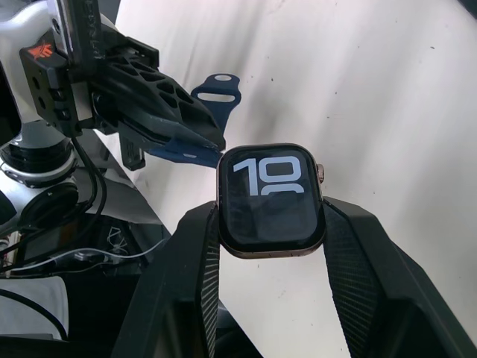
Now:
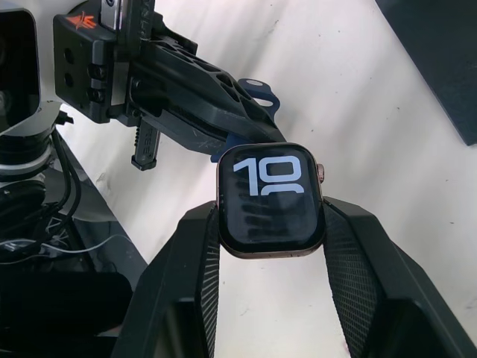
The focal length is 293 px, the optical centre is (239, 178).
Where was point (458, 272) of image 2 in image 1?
[451, 248]
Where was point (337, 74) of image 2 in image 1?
[321, 56]
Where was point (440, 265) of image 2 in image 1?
[433, 242]
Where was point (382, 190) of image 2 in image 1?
[371, 169]
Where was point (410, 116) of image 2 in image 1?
[393, 88]
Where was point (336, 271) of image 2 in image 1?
on the gripper
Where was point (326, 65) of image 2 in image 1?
[311, 48]
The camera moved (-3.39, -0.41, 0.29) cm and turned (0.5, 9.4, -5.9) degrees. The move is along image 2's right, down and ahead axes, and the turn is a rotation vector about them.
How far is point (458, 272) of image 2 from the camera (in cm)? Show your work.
Same point in image 1: (451, 248)
Lens distortion: small
With the camera's turn undone = (451, 248) rotated by (-0.5, -9.4, 5.9) degrees = (378, 261)
Shift in x = 378 - 458 = -80 px
Pixels from centre = 378 - 239 = 139 px
Depth = (focal length · move right - pixels from centre · move ahead) / shift = (293 · (-3.39) - 139 · 0.29) / (-80) = (-993.27 - 40.31) / (-80) = -1033.58 / (-80) = 12.9 cm
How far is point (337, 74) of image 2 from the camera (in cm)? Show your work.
Same point in image 1: (321, 56)
Lens distortion: small
With the camera's turn undone = (321, 56) rotated by (-0.5, -9.4, 5.9) degrees = (282, 69)
Shift in x = 282 - 337 = -55 px
Pixels from centre = 282 - 239 = 43 px
Depth = (focal length · move right - pixels from centre · move ahead) / shift = (293 · (-3.39) - 43 · 0.29) / (-55) = (-993.27 - 12.47) / (-55) = -1005.74 / (-55) = 18.3 cm
